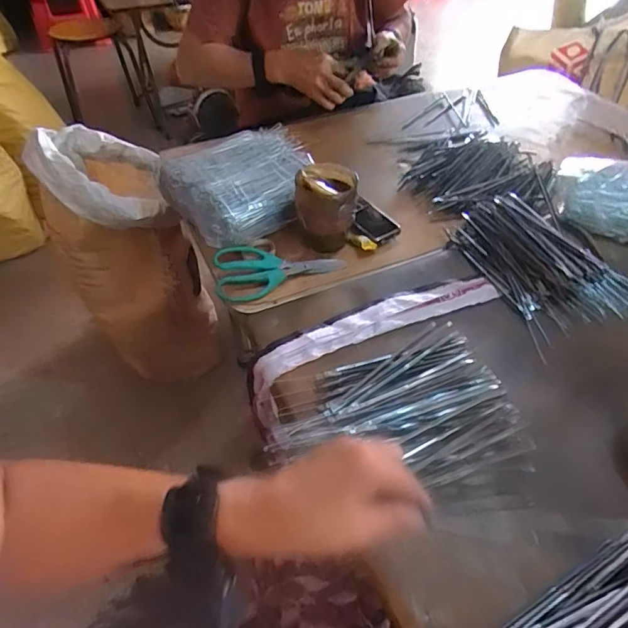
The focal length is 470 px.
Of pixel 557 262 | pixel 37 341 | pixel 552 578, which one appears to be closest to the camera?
pixel 552 578

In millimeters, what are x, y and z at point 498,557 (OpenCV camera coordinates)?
(162, 214, 417)

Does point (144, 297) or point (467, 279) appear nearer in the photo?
point (467, 279)

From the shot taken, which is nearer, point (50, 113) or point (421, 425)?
point (421, 425)

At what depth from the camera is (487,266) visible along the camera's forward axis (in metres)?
0.678

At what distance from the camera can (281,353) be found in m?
0.568

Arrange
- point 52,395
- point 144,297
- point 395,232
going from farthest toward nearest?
point 52,395 → point 144,297 → point 395,232

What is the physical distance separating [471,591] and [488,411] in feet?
0.569

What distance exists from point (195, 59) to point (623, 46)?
123.0 cm

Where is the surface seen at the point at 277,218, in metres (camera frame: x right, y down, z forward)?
(-0.054, -0.144, 0.713)

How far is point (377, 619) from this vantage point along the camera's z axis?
0.739m

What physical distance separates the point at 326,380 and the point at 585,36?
1.470 m

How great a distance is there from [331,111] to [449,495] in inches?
33.89

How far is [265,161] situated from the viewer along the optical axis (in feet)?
2.488

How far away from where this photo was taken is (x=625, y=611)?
367 millimetres

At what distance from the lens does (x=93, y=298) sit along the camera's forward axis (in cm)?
111.1

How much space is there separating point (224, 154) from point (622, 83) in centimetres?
131.0

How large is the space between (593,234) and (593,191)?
0.216ft

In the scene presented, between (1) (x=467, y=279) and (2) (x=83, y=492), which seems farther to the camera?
(1) (x=467, y=279)

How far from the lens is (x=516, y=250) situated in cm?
68.1

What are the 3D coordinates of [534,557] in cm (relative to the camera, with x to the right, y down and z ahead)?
(19.3, 21.4, 41.5)

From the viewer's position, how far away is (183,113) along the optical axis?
2.235 meters

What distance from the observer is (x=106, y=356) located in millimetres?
1336
